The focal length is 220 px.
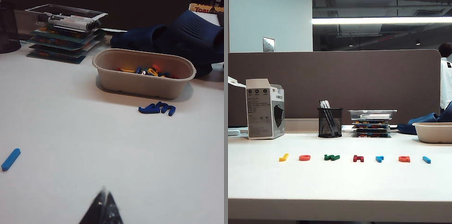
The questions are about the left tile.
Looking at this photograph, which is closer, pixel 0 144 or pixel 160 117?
pixel 0 144

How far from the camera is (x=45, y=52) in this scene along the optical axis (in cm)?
53.7

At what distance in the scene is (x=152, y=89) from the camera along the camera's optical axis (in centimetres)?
39.0

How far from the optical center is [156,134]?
32.4 cm

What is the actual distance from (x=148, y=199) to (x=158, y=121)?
141 millimetres

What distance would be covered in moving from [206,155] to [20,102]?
30.4cm

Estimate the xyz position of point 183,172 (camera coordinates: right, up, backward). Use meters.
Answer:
(0.089, -0.075, -0.268)

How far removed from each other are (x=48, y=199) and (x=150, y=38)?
0.402 meters

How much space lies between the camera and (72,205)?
0.230m

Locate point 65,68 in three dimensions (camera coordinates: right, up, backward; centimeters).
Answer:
(-10.1, 9.6, -49.2)

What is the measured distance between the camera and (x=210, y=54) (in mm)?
431

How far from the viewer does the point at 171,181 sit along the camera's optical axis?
25.6 centimetres

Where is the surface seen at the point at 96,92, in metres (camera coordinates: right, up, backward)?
(-0.029, 0.036, -0.414)

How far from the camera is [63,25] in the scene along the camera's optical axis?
537mm

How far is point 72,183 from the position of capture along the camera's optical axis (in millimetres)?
252

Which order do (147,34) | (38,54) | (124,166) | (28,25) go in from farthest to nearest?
(28,25) > (38,54) > (147,34) > (124,166)

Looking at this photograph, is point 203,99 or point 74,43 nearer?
point 203,99

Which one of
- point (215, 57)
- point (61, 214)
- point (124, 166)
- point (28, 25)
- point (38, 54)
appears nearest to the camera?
point (61, 214)

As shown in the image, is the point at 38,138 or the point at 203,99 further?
the point at 203,99

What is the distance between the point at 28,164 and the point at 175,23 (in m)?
0.388

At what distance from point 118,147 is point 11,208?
13.9cm

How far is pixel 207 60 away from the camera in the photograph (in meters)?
0.441

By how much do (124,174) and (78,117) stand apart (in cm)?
13.0
